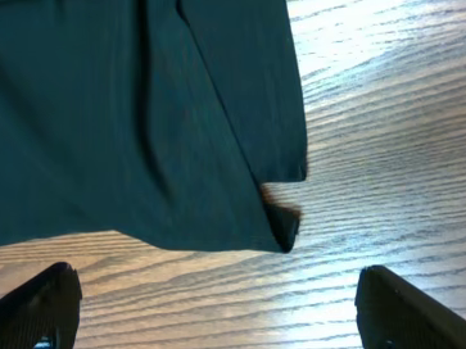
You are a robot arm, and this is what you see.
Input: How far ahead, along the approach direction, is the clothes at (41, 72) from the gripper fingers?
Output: Close to 19 cm.
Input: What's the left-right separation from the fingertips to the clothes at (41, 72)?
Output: For the clothes at (41, 72): 12 cm left.
